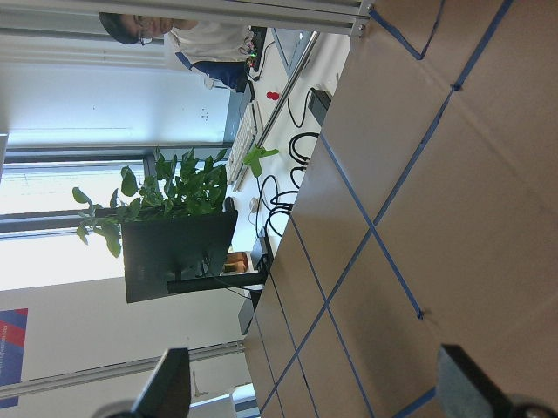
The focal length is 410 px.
- farther object (pixel (306, 75) | pixel (451, 237)): pixel (306, 75)
- depth to pixel (307, 250): 35 in
- deeper of pixel (245, 336) and pixel (174, 223): pixel (245, 336)
- pixel (342, 48) depth estimate: 32 in
- viewer distance to pixel (268, 405): 48 in
- spatial distance pixel (342, 48) to pixel (307, 250): 17 in
- dist pixel (451, 237) to pixel (174, 223): 30 in
- measured distance pixel (306, 75) to pixel (268, 405): 38 in
